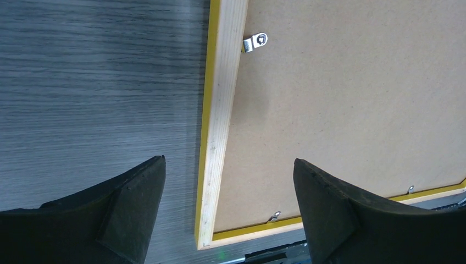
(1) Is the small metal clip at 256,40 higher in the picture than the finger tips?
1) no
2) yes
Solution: 2
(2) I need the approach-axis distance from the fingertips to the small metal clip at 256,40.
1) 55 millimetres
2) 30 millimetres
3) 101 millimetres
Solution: 1
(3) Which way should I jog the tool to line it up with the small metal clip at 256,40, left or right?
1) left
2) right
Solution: 2
